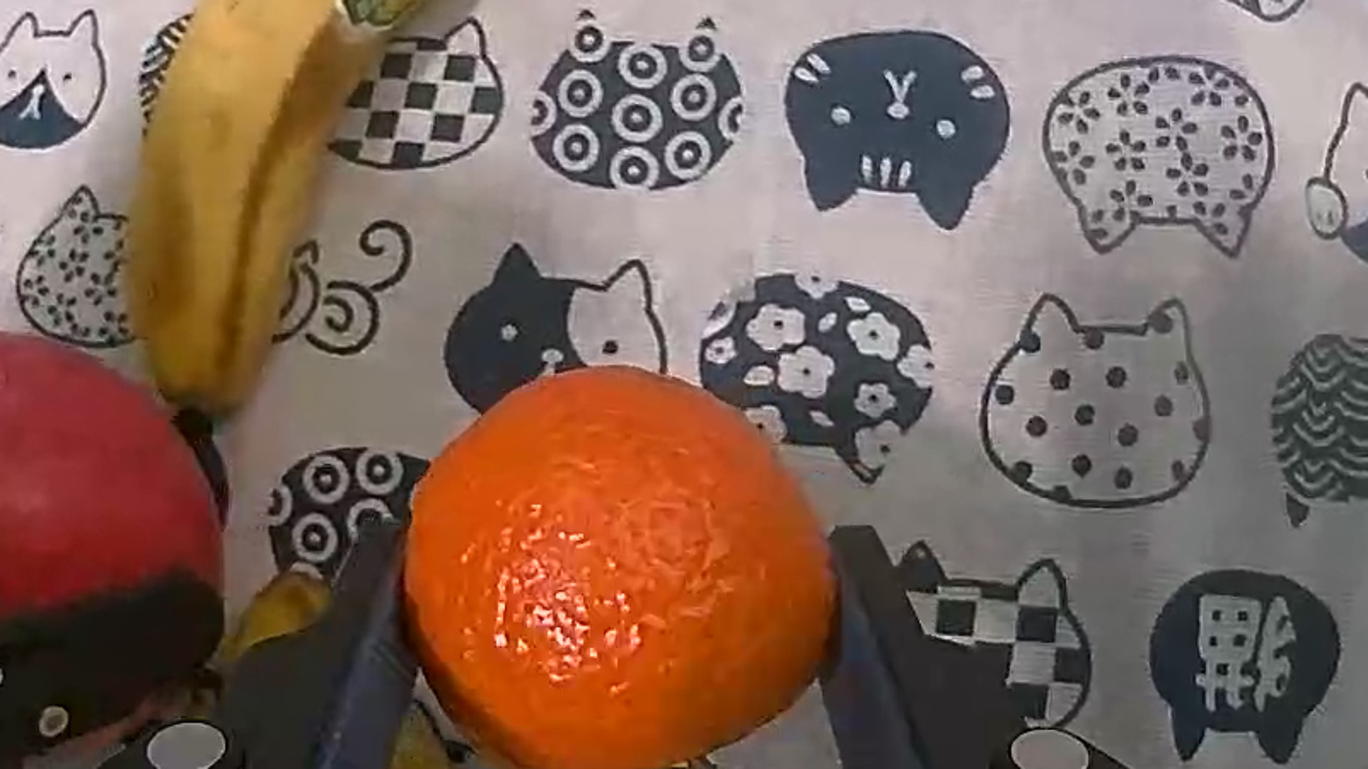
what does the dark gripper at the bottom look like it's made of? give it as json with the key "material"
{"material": "plastic"}
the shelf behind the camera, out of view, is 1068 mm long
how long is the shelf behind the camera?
the shelf is 1068 mm long.
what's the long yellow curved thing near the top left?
a banana
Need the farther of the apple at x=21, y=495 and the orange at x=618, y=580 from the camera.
The apple.
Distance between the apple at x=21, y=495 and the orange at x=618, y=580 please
10.2cm.
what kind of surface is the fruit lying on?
it's lying on a pale cloth printed with dark cat designs.
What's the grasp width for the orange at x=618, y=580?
4.2cm.
